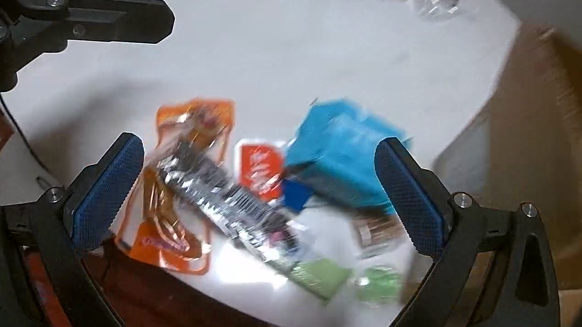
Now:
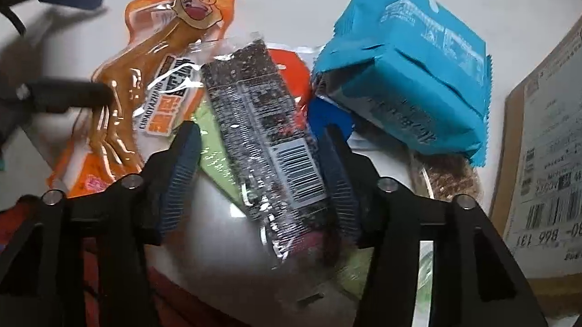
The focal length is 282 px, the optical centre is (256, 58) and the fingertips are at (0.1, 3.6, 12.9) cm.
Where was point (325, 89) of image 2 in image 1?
[292, 172]
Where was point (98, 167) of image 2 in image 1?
[152, 231]
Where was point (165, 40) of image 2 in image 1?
[188, 146]
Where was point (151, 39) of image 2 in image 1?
[178, 144]
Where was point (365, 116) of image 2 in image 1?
[317, 187]
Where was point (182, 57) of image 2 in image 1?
[201, 157]
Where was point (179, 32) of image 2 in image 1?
[198, 140]
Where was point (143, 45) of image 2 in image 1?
[173, 149]
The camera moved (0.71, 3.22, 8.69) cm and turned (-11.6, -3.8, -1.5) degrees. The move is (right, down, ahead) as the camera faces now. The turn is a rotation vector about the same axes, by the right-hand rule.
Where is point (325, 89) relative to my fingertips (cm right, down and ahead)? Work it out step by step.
Same point in image 1: (292, 172)
Lens distortion: too large to triangulate
Estimated depth ~ 13.5 cm
Right of the camera = (x - centre x) * depth / focal length = (325 - 256) * 13.5 / 282 = 3.3 cm
Down from the camera = (y - centre y) * depth / focal length = (89 - 58) * 13.5 / 282 = 1.5 cm
Offset = (right, down, depth) - fingertips = (3.3, 1.5, 13.5) - (0.1, 3.6, 12.9) = (3.2, -2.1, 0.6) cm
Would the fingertips close on that exact spot? no
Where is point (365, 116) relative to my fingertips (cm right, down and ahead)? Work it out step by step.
Same point in image 1: (317, 187)
Lens distortion: large, but it has little effect on this depth
Without the rotation = (317, 187) rotated by (11.6, 3.8, 1.5) degrees = (330, 126)
Disparity in x = 330 - 365 = -35 px
Pixels from centre = 330 - 256 = 74 px
Depth = (focal length * move right - pixels from centre * move ahead) / disparity = (282 * 0.71 - 74 * 8.69) / (-35) = (200.22 - 643.06) / (-35) = -442.84 / (-35) = 12.7 cm
Right of the camera ~ 5.3 cm
Down from the camera ~ 2.8 cm
Offset = (right, down, depth) - fingertips = (5.3, 2.8, 12.7) - (0.1, 3.6, 12.9) = (5.2, -0.8, -0.2) cm
Would the fingertips close on that exact spot? no
